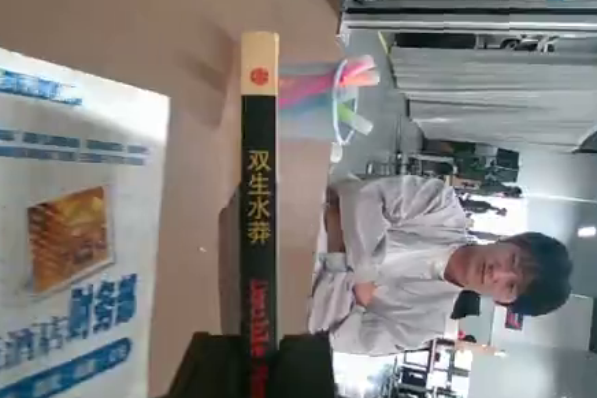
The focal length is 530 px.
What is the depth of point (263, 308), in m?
0.13
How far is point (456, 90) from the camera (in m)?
5.52
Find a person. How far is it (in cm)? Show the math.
Location: (401, 255)
Edge pixels: (439, 179), (439, 335)
Size in the image = 335 - 179 = 156 px
Physical size ≈ 40.5 cm
Depth = focal length × physical size / size in the image = 530 × 40.5 / 156 = 137.6 cm
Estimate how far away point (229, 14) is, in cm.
50.0
